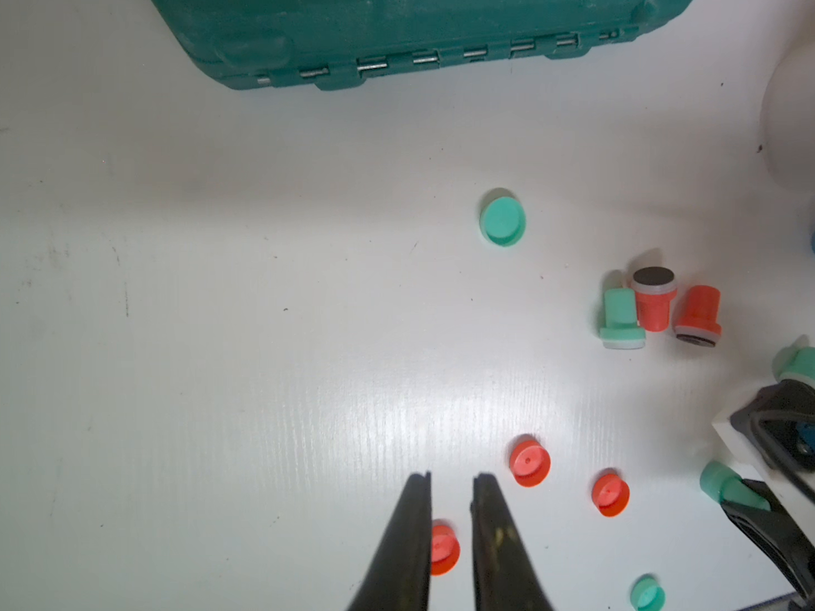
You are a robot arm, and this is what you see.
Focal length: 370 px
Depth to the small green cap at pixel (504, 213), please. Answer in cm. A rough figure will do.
Roughly 22 centimetres from the viewpoint.
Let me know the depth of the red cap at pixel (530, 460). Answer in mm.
Maybe 245 millimetres.
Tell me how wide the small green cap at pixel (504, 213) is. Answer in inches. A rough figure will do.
About 1 inch, judging by the image.
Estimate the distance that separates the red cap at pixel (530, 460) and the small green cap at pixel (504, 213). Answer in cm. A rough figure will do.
Close to 15 centimetres.
